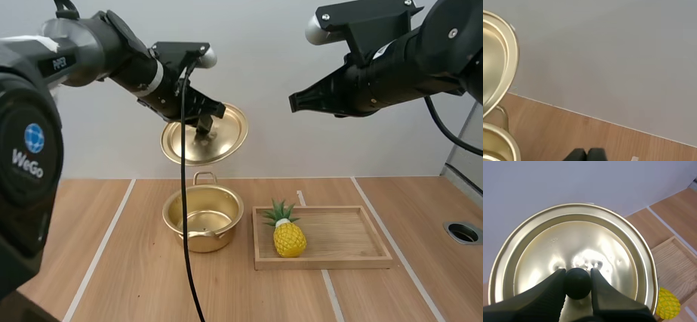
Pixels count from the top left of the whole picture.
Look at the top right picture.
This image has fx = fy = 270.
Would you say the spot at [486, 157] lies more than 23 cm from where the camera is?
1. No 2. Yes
2
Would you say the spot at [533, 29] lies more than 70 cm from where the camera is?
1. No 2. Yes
1
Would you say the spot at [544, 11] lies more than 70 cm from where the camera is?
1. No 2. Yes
1
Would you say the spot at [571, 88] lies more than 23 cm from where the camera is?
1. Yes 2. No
1
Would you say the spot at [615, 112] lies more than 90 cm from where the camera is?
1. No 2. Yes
1
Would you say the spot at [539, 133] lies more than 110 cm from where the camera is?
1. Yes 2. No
2
